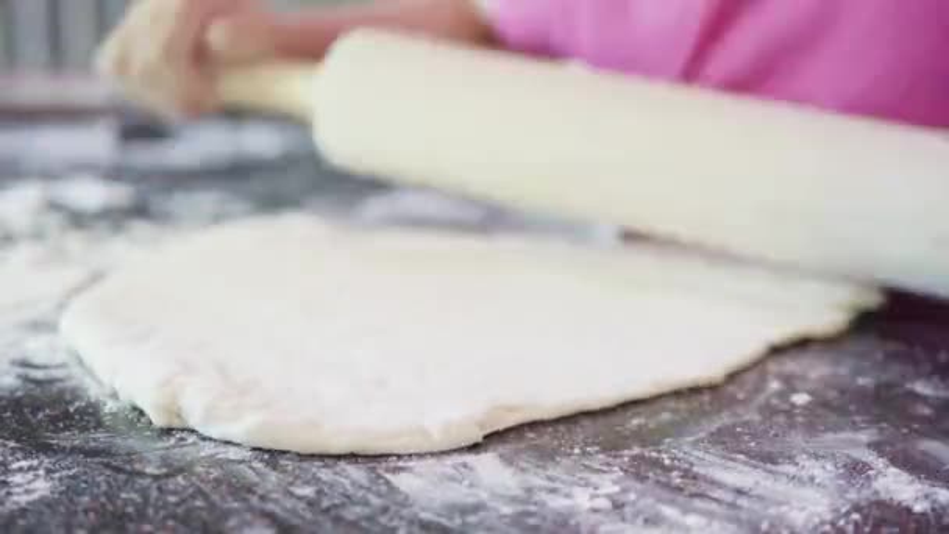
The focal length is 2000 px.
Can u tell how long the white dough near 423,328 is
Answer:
300 mm
